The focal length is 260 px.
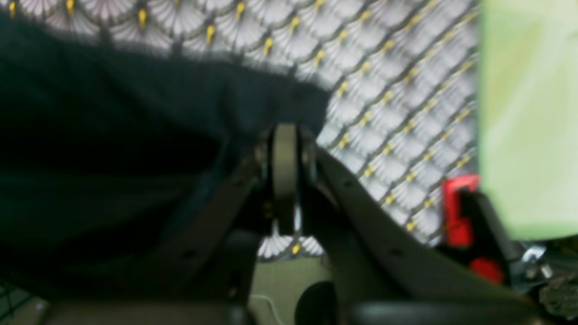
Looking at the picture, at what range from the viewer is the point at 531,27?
0.870ft

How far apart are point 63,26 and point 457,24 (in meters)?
0.290

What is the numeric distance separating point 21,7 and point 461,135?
0.318m

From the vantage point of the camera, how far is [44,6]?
14.9 cm

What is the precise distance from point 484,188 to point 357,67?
16.5 centimetres

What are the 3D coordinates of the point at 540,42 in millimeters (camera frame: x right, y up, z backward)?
(267, 128, -268)

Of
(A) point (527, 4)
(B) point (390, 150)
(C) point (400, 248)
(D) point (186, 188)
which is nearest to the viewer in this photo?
(C) point (400, 248)

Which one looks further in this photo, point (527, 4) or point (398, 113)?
point (527, 4)

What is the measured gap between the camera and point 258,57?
18.3cm

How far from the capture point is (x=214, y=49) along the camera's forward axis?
17.5 centimetres

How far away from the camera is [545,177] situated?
262 millimetres

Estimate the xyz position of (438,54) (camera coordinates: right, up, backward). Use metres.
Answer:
(0.127, 0.092, -0.220)

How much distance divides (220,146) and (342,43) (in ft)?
0.404

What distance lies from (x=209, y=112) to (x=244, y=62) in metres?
0.048

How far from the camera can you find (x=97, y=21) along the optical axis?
15.6 cm

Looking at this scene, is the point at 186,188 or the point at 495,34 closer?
the point at 186,188

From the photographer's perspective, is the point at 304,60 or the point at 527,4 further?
the point at 527,4

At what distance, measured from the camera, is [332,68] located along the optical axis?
198 mm

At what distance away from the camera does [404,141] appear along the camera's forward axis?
0.695 feet

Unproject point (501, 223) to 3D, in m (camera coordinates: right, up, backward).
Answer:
(0.170, -0.049, -0.205)

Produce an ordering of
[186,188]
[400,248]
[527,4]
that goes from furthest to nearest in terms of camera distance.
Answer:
1. [527,4]
2. [186,188]
3. [400,248]

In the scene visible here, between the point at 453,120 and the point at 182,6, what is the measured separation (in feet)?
0.749

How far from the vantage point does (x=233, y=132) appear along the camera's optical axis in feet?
0.518
